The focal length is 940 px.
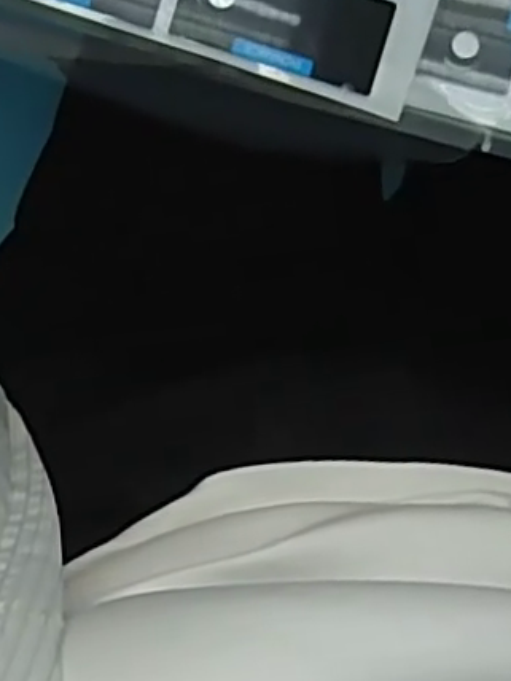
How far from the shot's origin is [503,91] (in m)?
0.263

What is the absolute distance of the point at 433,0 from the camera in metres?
0.259

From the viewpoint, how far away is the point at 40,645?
0.263 metres

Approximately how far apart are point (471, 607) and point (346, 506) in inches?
2.61

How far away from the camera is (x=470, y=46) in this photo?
0.262m

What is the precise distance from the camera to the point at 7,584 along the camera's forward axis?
0.942 ft

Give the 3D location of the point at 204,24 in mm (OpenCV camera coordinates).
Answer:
(-14, -88, 252)

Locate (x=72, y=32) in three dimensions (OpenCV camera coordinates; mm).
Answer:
(-51, -86, 252)

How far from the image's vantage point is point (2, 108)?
2.421ft

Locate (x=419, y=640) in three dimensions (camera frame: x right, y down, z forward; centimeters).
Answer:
(4.4, 7.9, 27.9)

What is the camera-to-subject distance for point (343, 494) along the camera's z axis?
1.158 ft

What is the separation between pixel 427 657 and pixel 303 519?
8.1 cm

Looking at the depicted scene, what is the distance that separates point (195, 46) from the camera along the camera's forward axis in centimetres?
25.4

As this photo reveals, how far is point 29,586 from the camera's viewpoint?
0.942ft
